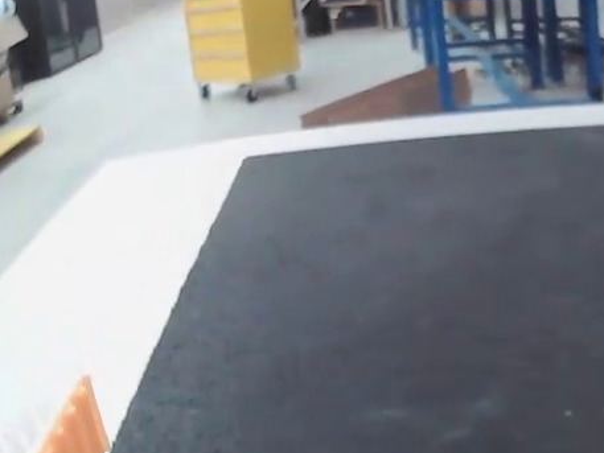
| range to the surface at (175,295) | 63.3 cm |
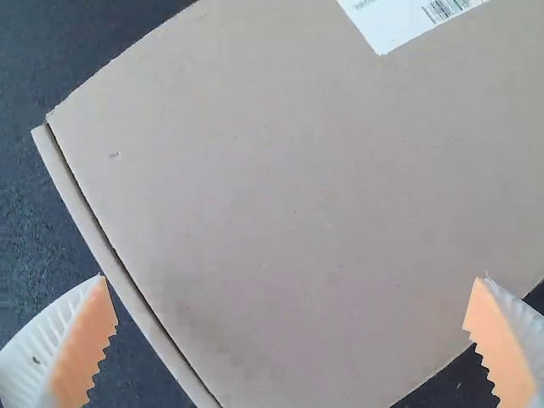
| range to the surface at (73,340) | 9.7 cm |
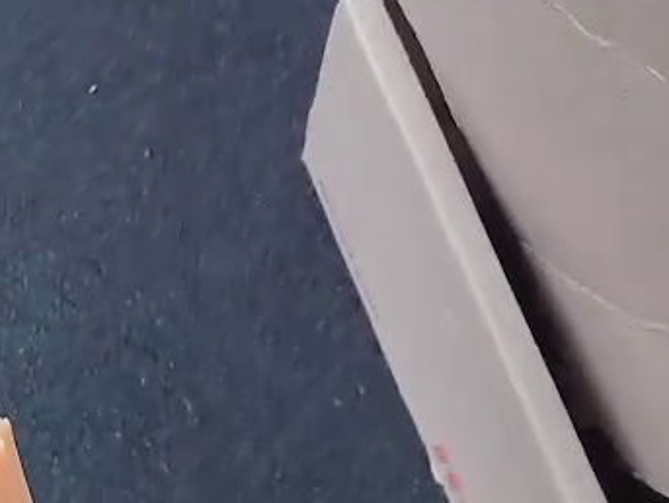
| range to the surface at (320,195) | 24.6 cm |
